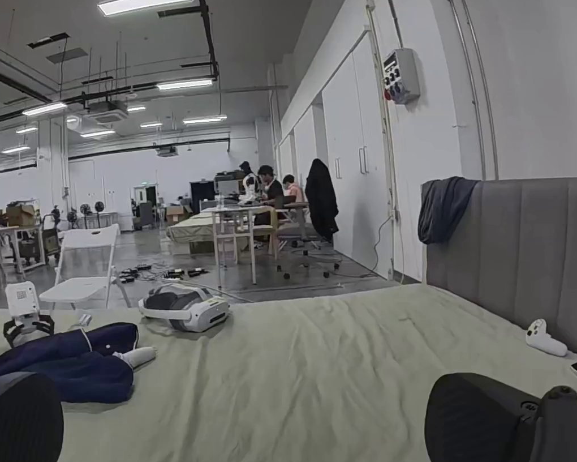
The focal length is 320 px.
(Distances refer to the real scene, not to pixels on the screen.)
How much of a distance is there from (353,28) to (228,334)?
3346mm

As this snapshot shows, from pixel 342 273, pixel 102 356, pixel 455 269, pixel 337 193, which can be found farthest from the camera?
pixel 337 193

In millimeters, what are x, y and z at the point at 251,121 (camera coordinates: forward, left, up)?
(5943, 682, 2113)

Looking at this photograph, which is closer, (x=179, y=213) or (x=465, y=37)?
(x=465, y=37)

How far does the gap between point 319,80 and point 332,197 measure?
2348 millimetres

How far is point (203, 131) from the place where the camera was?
5.777 m

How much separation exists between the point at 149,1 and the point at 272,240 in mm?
3416

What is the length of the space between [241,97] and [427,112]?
4598 mm

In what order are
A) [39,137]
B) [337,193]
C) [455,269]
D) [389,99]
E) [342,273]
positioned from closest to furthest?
[455,269] < [389,99] < [342,273] < [337,193] < [39,137]

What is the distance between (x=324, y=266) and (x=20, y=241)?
4.936 metres

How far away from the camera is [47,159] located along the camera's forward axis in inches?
204.95

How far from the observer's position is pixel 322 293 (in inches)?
108.27

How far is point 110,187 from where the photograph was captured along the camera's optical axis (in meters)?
5.533

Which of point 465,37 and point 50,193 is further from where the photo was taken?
point 50,193

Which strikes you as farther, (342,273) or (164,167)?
(164,167)

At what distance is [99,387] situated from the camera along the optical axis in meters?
0.498

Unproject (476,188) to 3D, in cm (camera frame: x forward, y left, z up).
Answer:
(88.7, -58.1, 12.6)

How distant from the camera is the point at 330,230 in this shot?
317.3 centimetres

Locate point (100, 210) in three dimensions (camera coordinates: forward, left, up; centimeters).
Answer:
(550.0, 362.1, 39.7)

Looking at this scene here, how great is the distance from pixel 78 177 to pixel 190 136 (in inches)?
96.48

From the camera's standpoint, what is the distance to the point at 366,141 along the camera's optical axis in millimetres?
3211

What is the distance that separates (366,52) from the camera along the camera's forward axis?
2823 mm

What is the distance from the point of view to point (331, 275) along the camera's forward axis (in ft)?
10.898
